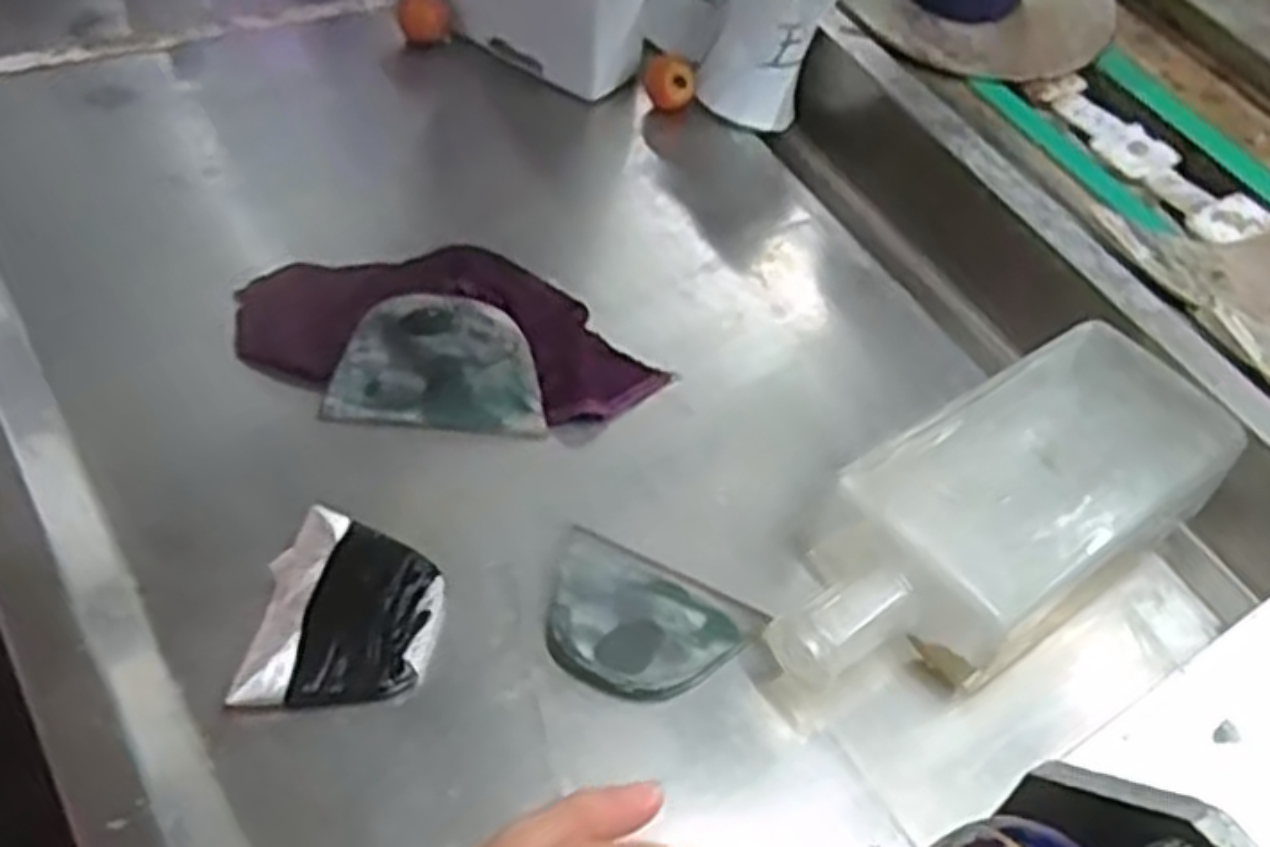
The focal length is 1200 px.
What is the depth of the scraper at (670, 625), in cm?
44.8
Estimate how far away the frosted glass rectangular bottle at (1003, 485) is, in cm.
48.0
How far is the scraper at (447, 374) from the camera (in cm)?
50.0
